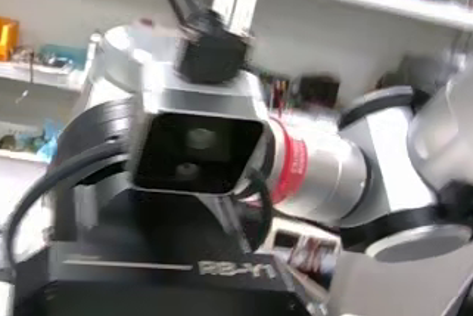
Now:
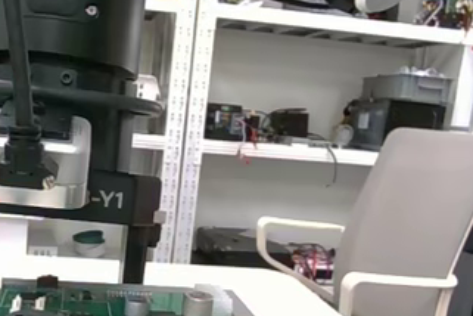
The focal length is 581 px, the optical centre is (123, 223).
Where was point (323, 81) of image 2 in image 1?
[362, 51]
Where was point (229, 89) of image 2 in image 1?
[266, 45]
